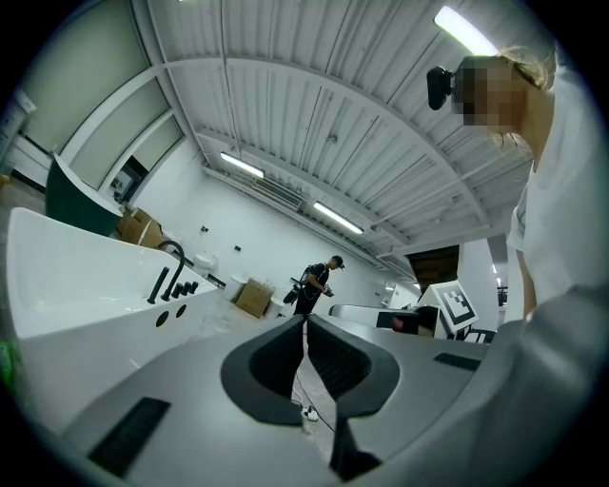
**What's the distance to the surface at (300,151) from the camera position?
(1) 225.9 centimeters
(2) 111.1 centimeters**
1

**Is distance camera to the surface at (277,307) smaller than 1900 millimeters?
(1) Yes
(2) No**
2

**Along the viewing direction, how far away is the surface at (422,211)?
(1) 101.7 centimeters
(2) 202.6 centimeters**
2

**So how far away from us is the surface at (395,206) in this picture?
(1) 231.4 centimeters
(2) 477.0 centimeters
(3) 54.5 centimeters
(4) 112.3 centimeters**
1

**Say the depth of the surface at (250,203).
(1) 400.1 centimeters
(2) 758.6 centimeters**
1

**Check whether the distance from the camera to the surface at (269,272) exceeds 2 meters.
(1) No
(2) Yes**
2

